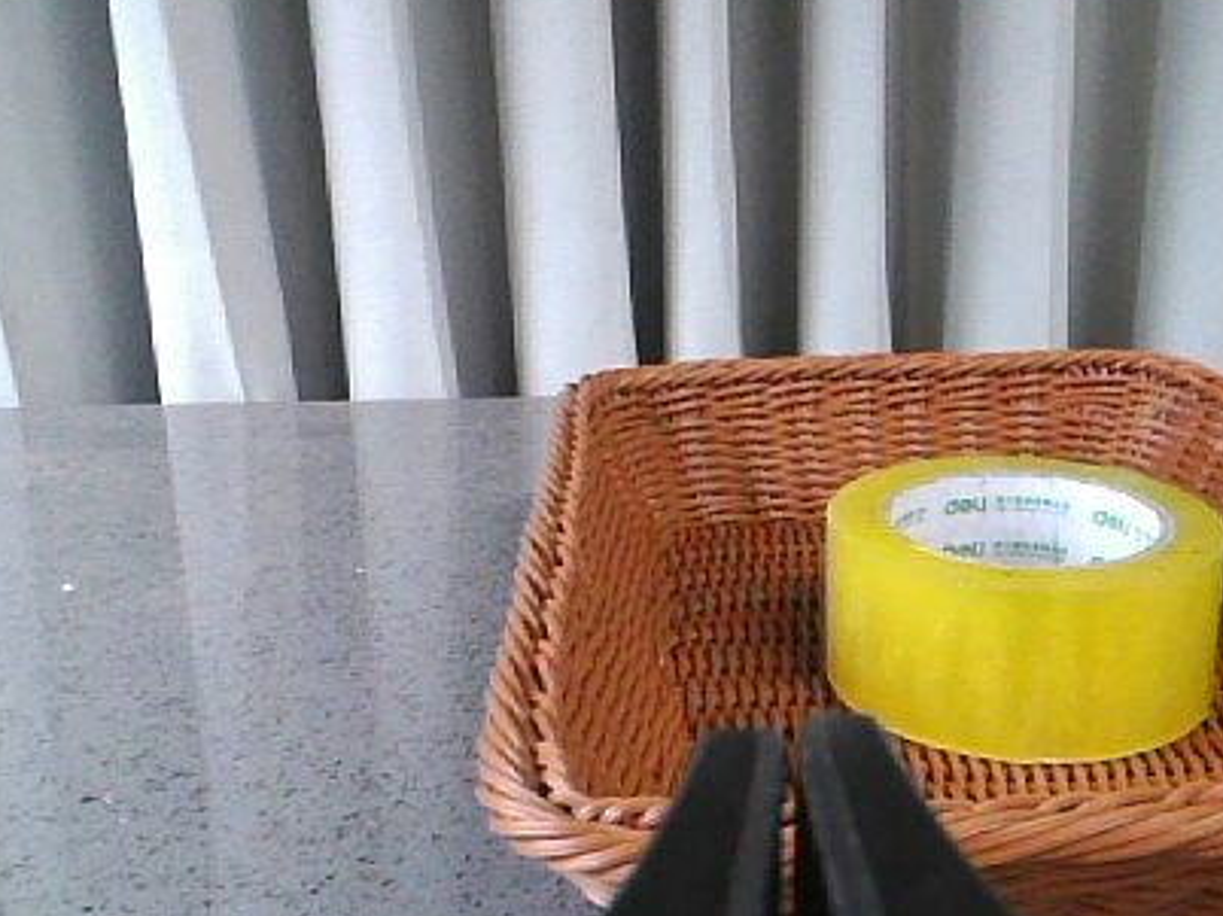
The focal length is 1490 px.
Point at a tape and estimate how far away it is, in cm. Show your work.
Pixel: (1017, 604)
Endpoints: (825, 608), (1218, 608)
Apparent size = 1218 - 825 = 393 px
Actual size: about 10.5 cm
Distance = focal length * actual size / apparent size = 1490 * 10.5 / 393 = 39.8 cm
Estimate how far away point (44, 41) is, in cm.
70.8
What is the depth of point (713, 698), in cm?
42.1
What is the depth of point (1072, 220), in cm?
76.5
